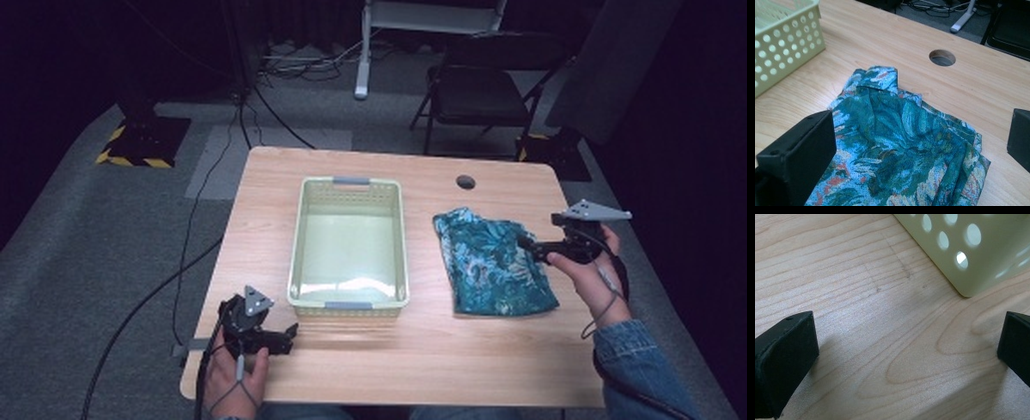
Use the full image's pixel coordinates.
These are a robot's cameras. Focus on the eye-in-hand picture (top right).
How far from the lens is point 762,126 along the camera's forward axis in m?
0.250

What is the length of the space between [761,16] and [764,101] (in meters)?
0.227

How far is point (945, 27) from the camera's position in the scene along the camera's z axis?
1655mm

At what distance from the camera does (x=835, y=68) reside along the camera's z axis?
32.1cm

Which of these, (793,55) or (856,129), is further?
(793,55)

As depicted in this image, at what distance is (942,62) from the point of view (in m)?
0.352

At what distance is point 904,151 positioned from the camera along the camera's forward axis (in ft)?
0.691

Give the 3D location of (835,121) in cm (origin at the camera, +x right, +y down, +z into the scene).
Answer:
(-6.6, 2.1, 22.1)

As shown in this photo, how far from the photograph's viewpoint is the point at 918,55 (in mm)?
346

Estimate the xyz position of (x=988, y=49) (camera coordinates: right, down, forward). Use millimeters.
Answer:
(194, -108, 362)

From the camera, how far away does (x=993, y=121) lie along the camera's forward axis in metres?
0.259

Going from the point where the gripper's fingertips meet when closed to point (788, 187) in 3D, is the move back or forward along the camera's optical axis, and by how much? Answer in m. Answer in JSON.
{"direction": "back", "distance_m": 0.054}

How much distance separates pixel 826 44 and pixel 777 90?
12.7 cm

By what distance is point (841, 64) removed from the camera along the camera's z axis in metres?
0.326

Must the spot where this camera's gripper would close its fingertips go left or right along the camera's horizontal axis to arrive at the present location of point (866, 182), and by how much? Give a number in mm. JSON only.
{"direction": "left", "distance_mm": 41}

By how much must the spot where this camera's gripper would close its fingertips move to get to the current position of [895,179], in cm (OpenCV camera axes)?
(-1.2, 7.3, 8.1)

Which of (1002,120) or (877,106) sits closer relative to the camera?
(877,106)

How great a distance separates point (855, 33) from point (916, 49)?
0.431ft

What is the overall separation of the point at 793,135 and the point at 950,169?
152mm

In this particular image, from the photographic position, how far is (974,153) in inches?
7.67

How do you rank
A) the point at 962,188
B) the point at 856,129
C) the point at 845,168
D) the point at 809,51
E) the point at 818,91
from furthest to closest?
1. the point at 809,51
2. the point at 818,91
3. the point at 856,129
4. the point at 845,168
5. the point at 962,188

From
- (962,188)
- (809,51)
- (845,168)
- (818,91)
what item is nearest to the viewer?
(962,188)

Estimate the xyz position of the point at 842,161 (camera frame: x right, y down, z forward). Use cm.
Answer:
(-5.3, 6.2, 20.1)

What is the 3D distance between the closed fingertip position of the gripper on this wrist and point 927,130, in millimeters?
97

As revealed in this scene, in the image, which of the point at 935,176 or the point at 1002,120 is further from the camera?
the point at 1002,120

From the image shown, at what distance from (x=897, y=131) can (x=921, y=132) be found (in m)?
0.031

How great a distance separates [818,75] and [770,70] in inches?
2.49
